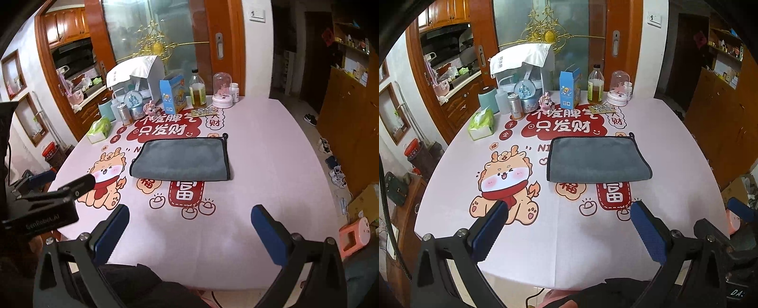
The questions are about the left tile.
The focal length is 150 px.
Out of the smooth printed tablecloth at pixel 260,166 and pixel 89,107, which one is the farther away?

Pixel 89,107.

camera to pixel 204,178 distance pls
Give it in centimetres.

39.3 centimetres.

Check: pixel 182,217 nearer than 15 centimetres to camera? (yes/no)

No.

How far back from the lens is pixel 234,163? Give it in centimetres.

43.0 centimetres.

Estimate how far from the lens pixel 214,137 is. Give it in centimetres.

51.1 centimetres.

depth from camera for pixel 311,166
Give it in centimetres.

37.5 centimetres.

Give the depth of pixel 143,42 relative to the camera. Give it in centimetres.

61.5 centimetres.

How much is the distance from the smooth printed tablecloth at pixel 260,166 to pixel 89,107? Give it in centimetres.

189.9 centimetres.

